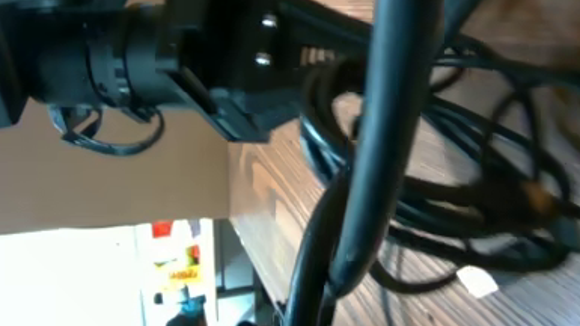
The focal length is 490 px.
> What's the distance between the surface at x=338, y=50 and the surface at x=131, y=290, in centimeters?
roughly 256.5cm
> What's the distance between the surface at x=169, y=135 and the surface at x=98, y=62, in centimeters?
roughly 69.5cm
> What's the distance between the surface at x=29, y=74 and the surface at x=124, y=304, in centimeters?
roughly 252.5cm
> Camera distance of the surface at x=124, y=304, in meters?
Roughly 2.551m from the viewpoint.
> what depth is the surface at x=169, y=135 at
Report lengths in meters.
0.934m or so.
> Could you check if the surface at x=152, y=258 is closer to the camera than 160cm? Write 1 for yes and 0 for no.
0
